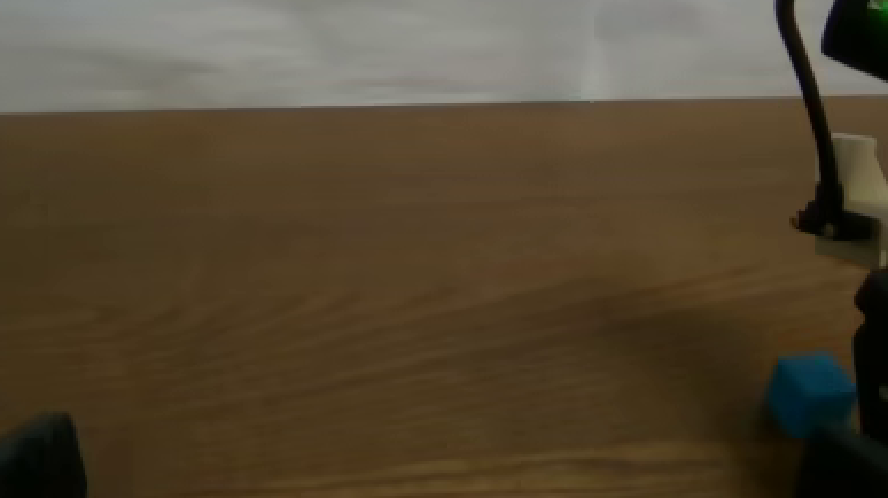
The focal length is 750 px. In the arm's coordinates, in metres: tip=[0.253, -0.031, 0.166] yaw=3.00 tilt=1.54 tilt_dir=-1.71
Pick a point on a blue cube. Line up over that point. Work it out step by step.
Blue cube: pixel (811, 391)
Spot straight below the gripper: below the image
Gap right in the image ~ 0.166 m
Gap up in the image ~ 0.193 m
Image right, in the arm's axes = (cos(yaw), sin(yaw)) = (cos(3.00), sin(3.00)) = (-0.990, 0.141)
Image up, in the arm's axes = (-sin(yaw), cos(yaw)) = (-0.141, -0.990)
Move = gap right * image right + gap up * image up = 0.166 * (-0.990, 0.141) + 0.193 * (-0.141, -0.990) = (-0.192, -0.168) m
New position = tip + move = (0.253, -0.031) + (-0.192, -0.168) = (0.061, -0.199) m
Distance to move = sqrt((-0.192)**2 + (-0.168)**2) = 0.255 m
Already lined up (within 0.02 m)? 0.255 >= 0.02, so no
